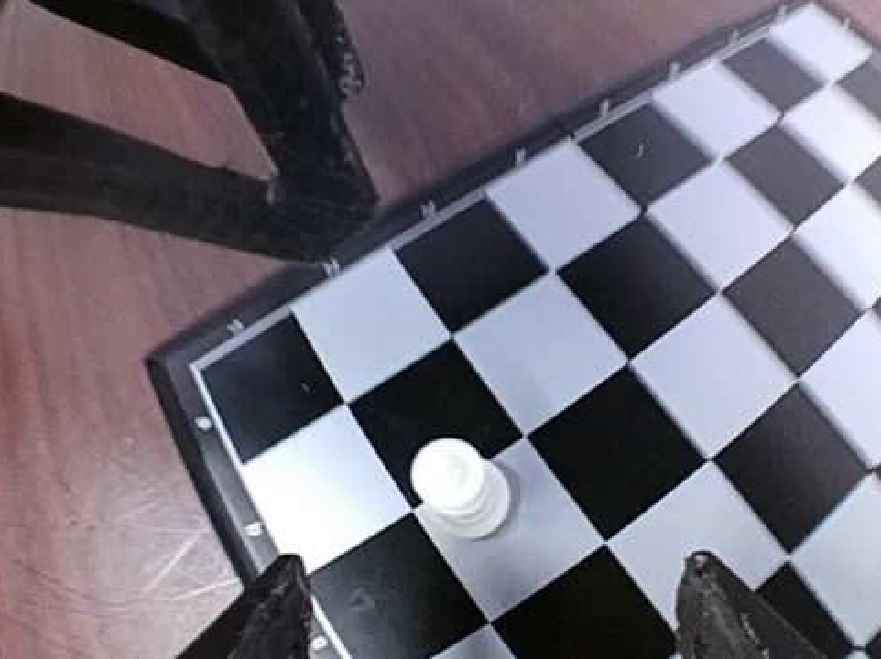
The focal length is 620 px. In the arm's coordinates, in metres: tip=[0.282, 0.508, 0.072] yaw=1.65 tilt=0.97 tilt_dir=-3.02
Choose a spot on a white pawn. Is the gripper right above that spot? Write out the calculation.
White pawn: pixel (462, 487)
Going straight down, the gripper lands at: (505, 594)
Offset right in the picture ~ -0.006 m
Offset up in the picture ~ 0.018 m
Picture right, in the arm's axes = (cos(yaw), sin(yaw)) = (cos(1.65), sin(1.65)) = (-0.079, 0.997)
Picture up, in the arm's axes = (-sin(yaw), cos(yaw)) = (-0.997, -0.079)
Move = offset right * picture right + offset up * picture up = -0.006 * (-0.079, 0.997) + 0.018 * (-0.997, -0.079) = (-0.017, -0.007) m
Goal = tip + move = (0.282, 0.508) + (-0.017, -0.007) = (0.265, 0.501) m
Distance to move = sqrt((-0.017)**2 + (-0.007)**2) = 0.018 m
Lined up (within 0.02 m)? 0.018 < 0.02, so yes
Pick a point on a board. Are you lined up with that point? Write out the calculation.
Board: pixel (739, 313)
Going straight down, the gripper lands at: (505, 594)
Offset right in the picture ~ 0.063 m
Offset up in the picture ~ 0.066 m
Picture right, in the arm's axes = (cos(yaw), sin(yaw)) = (cos(1.65), sin(1.65)) = (-0.079, 0.997)
Picture up, in the arm's axes = (-sin(yaw), cos(yaw)) = (-0.997, -0.079)
Move = offset right * picture right + offset up * picture up = 0.063 * (-0.079, 0.997) + 0.066 * (-0.997, -0.079) = (-0.071, 0.058) m
Goal = tip + move = (0.282, 0.508) + (-0.071, 0.058) = (0.211, 0.566) m
Distance to move = sqrt((-0.071)**2 + 0.058**2) = 0.092 m
Lined up (within 0.02 m)? 0.092 >= 0.02, so no
